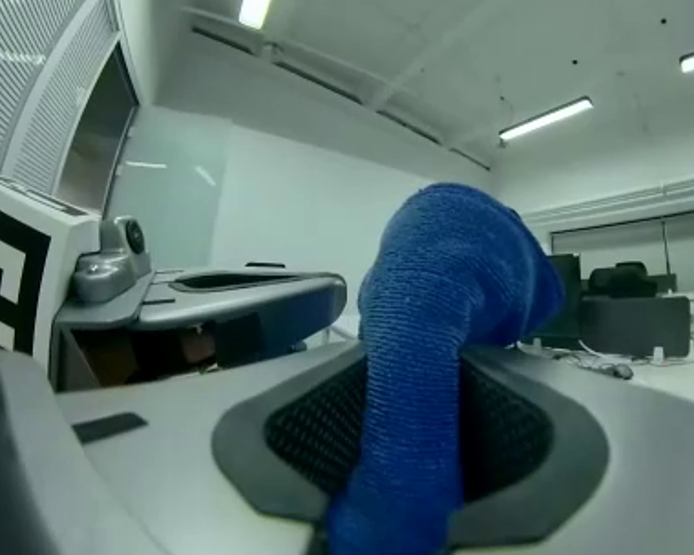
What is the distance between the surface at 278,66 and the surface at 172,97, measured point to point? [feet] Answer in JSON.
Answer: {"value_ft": 4.3}
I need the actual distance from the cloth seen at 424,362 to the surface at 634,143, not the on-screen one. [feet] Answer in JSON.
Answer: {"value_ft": 14.3}
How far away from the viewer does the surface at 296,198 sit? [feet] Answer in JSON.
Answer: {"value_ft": 9.7}
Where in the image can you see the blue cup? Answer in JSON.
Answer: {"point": null}
